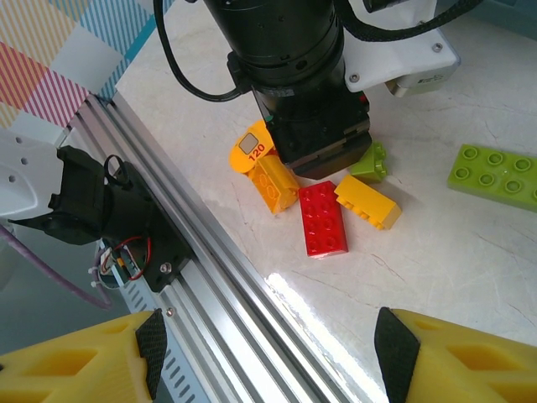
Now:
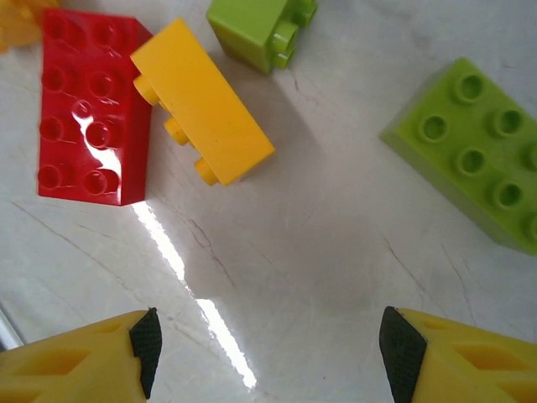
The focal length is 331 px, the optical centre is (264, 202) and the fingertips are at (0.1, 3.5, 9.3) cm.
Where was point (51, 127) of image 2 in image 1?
[308, 228]
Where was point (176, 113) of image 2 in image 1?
[356, 204]
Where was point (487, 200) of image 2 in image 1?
[504, 191]
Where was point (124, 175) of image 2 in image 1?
[340, 237]
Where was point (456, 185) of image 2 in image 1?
[486, 191]
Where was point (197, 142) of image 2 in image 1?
[367, 211]
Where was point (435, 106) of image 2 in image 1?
[458, 165]
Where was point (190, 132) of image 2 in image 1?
[363, 208]
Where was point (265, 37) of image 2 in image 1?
[373, 168]
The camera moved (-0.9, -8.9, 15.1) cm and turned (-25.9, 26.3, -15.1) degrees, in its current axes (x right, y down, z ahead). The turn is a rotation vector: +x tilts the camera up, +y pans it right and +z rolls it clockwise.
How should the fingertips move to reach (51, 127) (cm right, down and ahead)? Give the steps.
Same point in image 1: (308, 228)
Lens distortion: small
Without the rotation = (308, 228) rotated by (25.9, -26.3, 15.1) degrees = (161, 58)
Parallax in x = 161 - 51 = 110 px
Pixels from centre = 161 - 264 = -103 px
Depth = (focal length * move right - pixels from centre * move ahead) / parallax = (331 * (-0.9) - (-103) * 15.1) / 110 = (-297.9 - (-1555.3)) / 110 = 1257.4 / 110 = 11.4 cm
Right of the camera = (x - centre x) * depth / focal length = (51 - 264) * 11.4 / 331 = -7.3 cm
Down from the camera = (y - centre y) * depth / focal length = (127 - 202) * 11.4 / 331 = -2.6 cm
Offset = (right, down, depth) - fingertips = (-7.3, -2.6, 11.4) - (0.1, 3.5, 9.3) = (-7.4, -6.1, 2.1) cm
Between the fingers? no
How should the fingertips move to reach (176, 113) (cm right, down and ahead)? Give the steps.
Same point in image 1: (356, 204)
Lens distortion: small
Without the rotation = (356, 204) rotated by (25.9, -26.3, 15.1) degrees = (219, 50)
Parallax in y = 50 - 113 = -63 px
Pixels from centre = 50 - 202 = -152 px
Depth = (focal length * move down - pixels from centre * move ahead) / parallax = (331 * (-8.9) - (-152) * 15.1) / (-63) = (-2945.9 - (-2295.2)) / (-63) = -650.7 / (-63) = 10.3 cm
Right of the camera = (x - centre x) * depth / focal length = (176 - 264) * 10.3 / 331 = -2.7 cm
Down from the camera = (y - centre y) * depth / focal length = (113 - 202) * 10.3 / 331 = -2.8 cm
Offset = (right, down, depth) - fingertips = (-2.7, -2.8, 10.3) - (0.1, 3.5, 9.3) = (-2.8, -6.3, 1.0) cm
Between the fingers? no
